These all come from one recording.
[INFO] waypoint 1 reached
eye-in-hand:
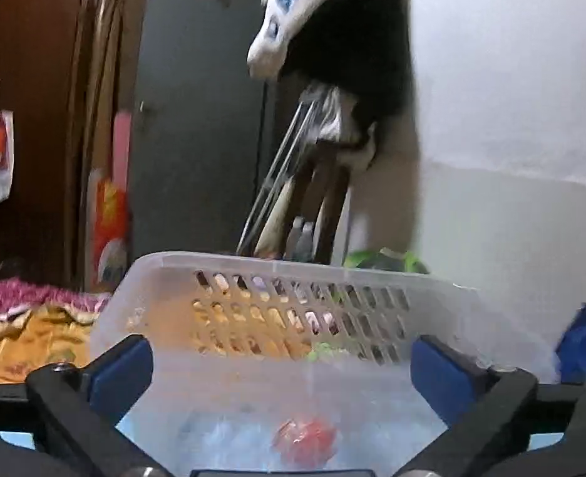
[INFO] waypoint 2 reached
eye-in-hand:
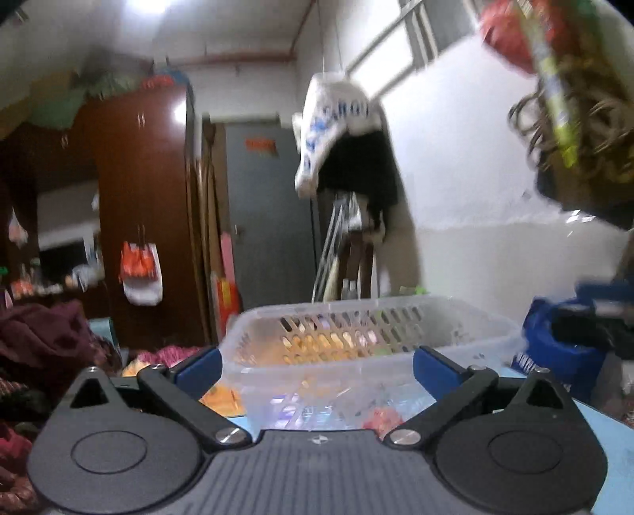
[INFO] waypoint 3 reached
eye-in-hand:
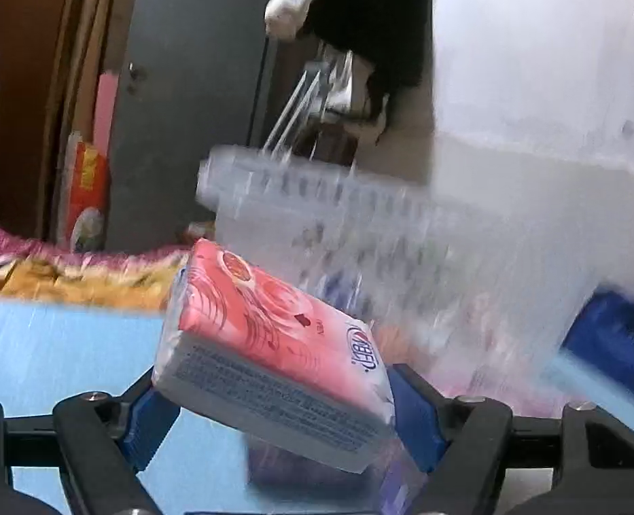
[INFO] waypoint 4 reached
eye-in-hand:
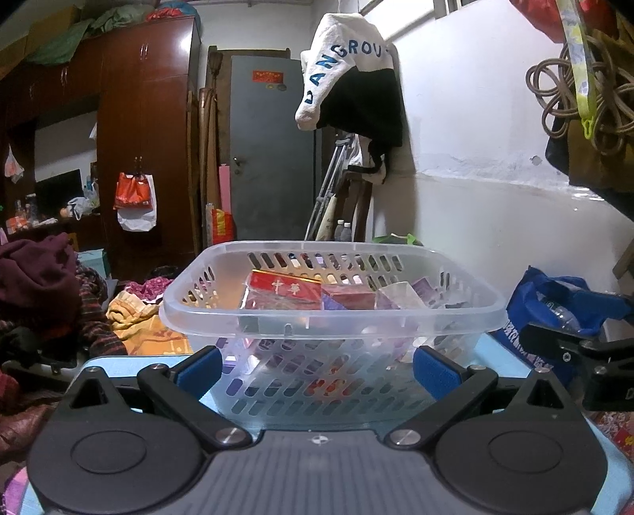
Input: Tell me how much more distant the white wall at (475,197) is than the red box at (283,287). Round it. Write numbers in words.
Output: sixty-one centimetres
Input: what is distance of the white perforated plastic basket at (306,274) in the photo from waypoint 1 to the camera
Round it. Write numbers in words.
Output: thirty-nine centimetres
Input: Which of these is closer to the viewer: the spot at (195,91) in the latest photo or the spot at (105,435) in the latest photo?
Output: the spot at (105,435) in the latest photo
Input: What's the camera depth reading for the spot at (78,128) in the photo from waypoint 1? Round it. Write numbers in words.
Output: two hundred eighteen centimetres
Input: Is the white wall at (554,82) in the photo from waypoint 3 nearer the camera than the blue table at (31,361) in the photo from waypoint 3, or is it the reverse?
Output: the blue table
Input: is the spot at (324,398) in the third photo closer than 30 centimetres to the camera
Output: yes
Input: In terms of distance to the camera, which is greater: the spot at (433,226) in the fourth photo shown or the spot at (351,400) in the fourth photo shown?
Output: the spot at (433,226) in the fourth photo shown
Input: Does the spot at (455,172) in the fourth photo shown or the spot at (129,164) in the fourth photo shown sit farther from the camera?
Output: the spot at (129,164) in the fourth photo shown
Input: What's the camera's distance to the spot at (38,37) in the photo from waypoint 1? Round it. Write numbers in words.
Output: one hundred eighty-four centimetres
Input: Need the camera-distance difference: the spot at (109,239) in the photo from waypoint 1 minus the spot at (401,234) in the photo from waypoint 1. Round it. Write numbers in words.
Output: one hundred centimetres
